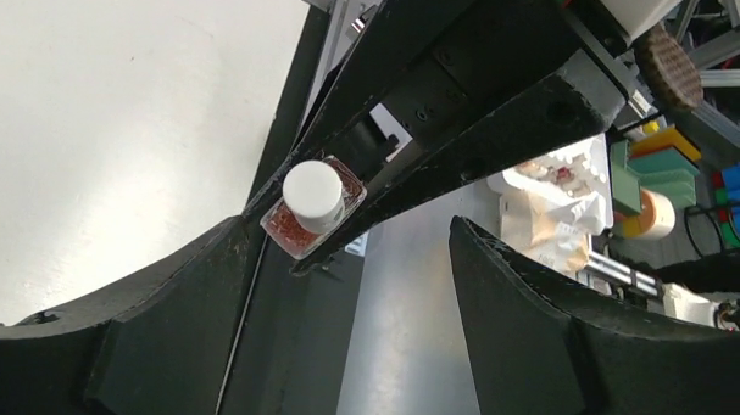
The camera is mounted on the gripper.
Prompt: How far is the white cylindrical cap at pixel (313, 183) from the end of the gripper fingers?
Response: About 24 mm from the white cylindrical cap at pixel (313, 183).

